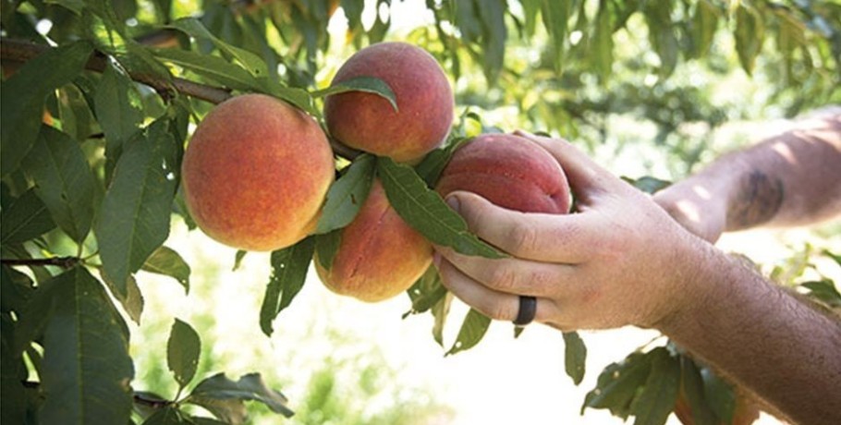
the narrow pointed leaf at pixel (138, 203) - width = 0.03 m
